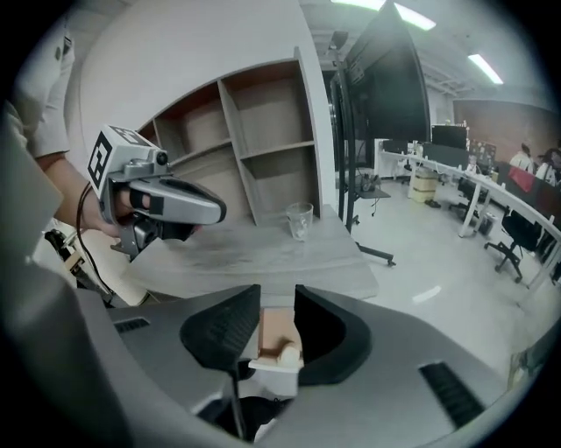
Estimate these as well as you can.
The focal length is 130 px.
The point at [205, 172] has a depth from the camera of 0.539 m.
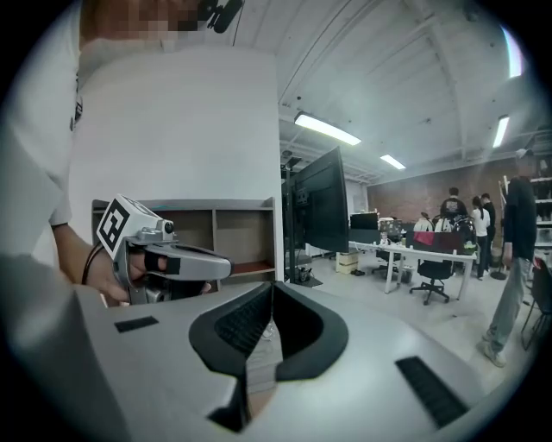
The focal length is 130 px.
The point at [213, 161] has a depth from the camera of 0.609 m.
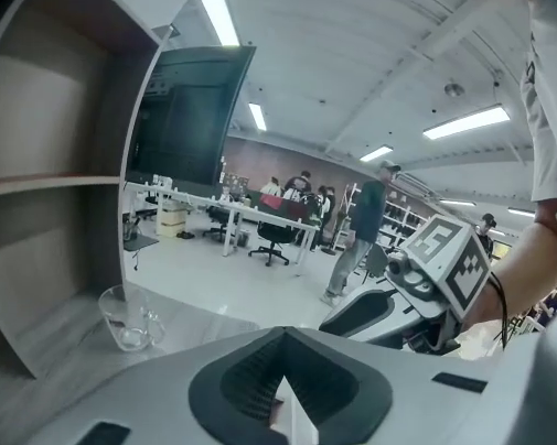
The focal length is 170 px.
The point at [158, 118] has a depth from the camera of 0.640 m.
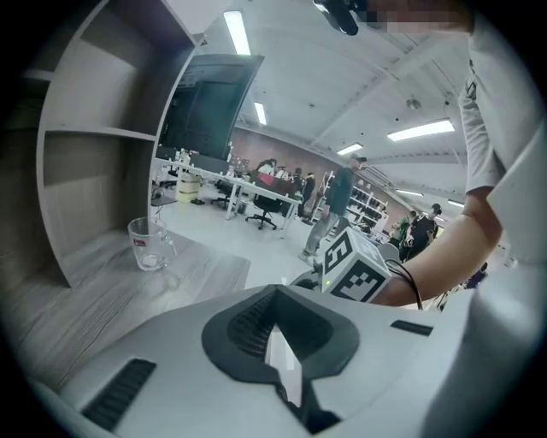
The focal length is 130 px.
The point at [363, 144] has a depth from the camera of 2.919 m.
